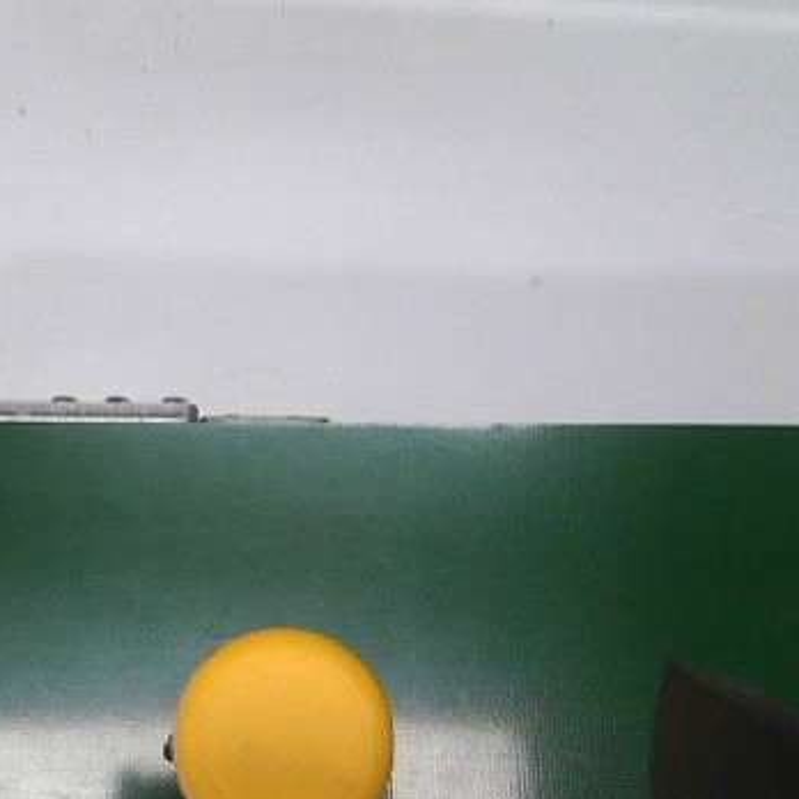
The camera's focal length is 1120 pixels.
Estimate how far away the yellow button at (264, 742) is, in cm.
17.1
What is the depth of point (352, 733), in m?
0.169
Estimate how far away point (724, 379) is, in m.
0.359
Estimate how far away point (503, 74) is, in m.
0.386
